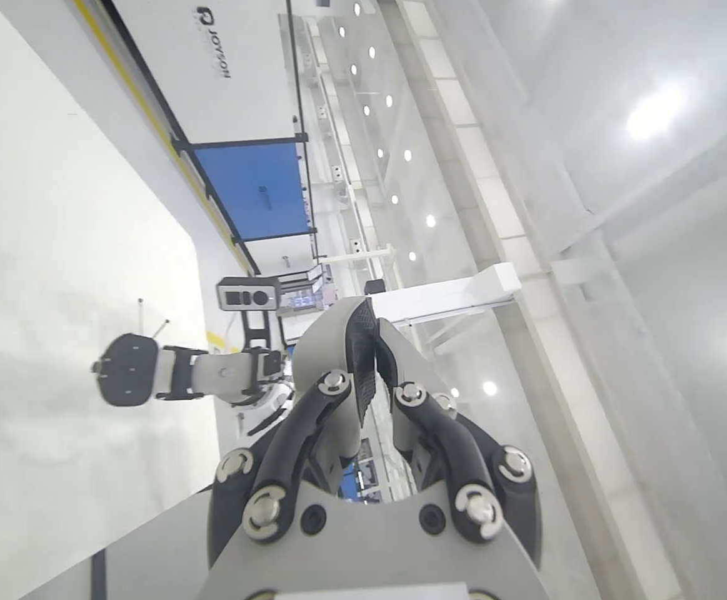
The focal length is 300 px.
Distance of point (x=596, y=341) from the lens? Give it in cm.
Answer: That's 251.2 centimetres.
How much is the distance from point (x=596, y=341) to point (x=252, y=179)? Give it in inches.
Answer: roughly 138.4 inches
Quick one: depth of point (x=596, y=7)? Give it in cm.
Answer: It's roughly 211.9 centimetres from the lens.
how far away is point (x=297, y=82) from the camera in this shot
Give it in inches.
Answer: Its depth is about 86.5 inches.
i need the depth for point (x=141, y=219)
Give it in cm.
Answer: Somewhere near 53.8 centimetres.
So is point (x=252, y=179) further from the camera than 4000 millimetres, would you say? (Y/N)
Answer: N
